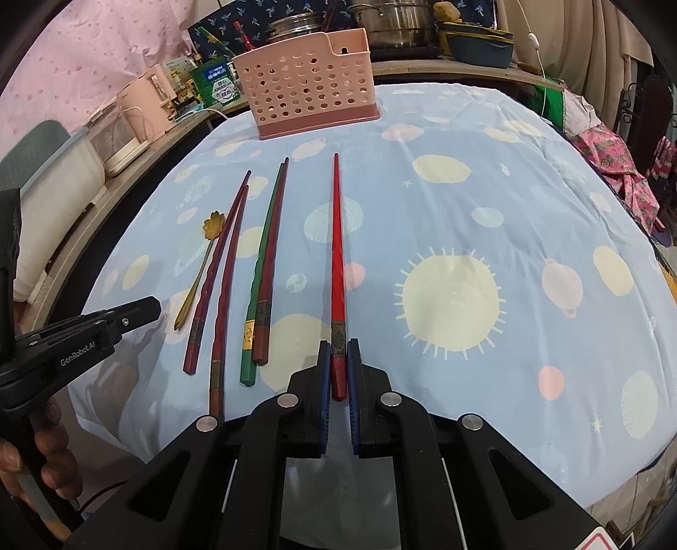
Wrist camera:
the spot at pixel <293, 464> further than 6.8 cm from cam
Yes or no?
Yes

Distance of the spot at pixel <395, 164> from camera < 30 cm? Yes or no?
Yes

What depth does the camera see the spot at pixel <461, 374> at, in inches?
4.5 in

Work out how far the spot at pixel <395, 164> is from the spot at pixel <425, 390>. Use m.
0.196 m

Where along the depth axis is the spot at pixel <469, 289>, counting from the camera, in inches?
5.4 in

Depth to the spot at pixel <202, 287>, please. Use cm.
18.3 cm

